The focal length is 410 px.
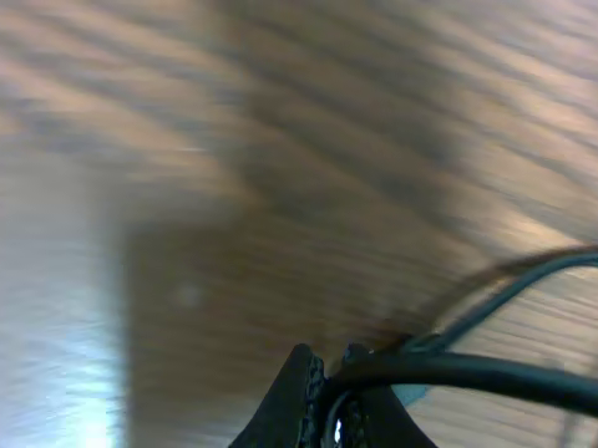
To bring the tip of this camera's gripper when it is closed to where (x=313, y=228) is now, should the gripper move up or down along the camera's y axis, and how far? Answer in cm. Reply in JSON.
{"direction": "up", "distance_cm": 3.3}

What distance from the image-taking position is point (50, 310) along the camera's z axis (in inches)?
3.96

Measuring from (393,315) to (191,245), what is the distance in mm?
58

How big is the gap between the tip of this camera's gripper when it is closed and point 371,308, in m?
0.025

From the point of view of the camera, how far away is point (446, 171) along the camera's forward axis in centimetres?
11.6

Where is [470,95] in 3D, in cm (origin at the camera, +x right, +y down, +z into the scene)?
(5.1, -3.9, 11.7)

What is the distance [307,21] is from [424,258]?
0.241 feet

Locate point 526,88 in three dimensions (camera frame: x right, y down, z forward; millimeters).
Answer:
(70, -42, 120)

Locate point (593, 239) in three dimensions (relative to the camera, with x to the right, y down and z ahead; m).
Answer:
(0.095, 0.005, 0.123)

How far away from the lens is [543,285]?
4.72 inches

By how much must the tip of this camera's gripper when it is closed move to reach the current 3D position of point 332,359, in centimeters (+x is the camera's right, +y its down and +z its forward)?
(0.3, 0.3, 1.5)

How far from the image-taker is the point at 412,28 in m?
0.115

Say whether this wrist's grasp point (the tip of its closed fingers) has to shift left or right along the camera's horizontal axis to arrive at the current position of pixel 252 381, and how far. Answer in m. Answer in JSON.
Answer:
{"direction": "left", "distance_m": 0.018}

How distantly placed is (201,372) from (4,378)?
0.146ft

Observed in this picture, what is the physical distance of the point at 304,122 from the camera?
110 mm

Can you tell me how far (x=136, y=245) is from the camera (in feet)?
0.340

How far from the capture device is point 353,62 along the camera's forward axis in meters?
0.112

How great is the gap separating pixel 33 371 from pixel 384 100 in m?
0.113

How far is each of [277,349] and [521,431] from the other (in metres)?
0.080

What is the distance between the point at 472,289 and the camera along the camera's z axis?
116 millimetres

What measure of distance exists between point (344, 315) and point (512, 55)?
94 millimetres

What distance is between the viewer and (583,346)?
0.122 meters
